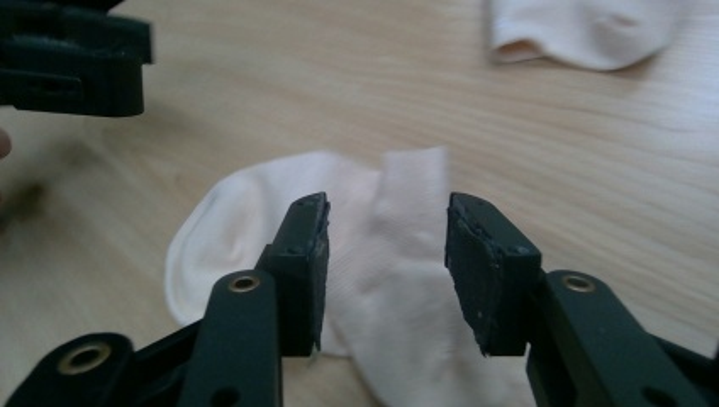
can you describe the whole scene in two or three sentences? pale, whitish socks are lying on a light wood-grain surface, with some in the middle and another pale piece of fabric near the top right. two black gripper jaws reach in from the bottom, and another black mechanical part pokes in at the upper left. the image is a bit blurry.
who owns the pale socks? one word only unknown
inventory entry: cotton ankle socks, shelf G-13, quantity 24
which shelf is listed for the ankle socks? they're listed on shelf G-13.
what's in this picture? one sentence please a black two-jawed gripper is held over pale socks lying on a light wood-look surface.
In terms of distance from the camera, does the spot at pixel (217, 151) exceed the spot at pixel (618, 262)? Yes
